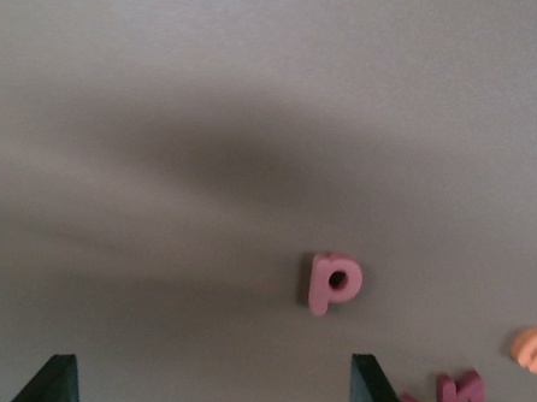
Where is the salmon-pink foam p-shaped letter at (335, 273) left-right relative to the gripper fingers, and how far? 2.3 in right.
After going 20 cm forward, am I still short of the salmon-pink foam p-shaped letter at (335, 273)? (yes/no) No.
